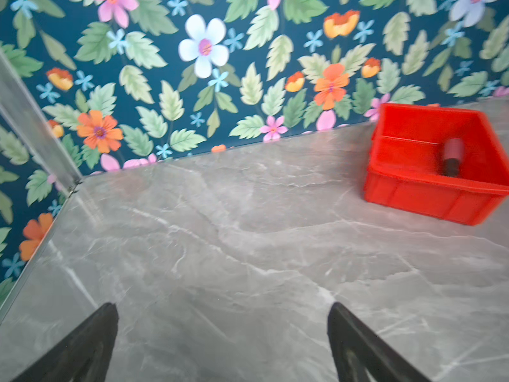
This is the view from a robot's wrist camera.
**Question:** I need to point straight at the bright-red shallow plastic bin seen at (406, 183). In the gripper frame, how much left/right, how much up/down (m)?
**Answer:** right: 0.221 m / down: 0.023 m

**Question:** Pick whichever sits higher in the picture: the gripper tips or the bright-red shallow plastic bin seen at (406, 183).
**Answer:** the bright-red shallow plastic bin seen at (406, 183)

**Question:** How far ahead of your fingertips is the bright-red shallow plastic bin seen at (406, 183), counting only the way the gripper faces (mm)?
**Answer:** 176 mm

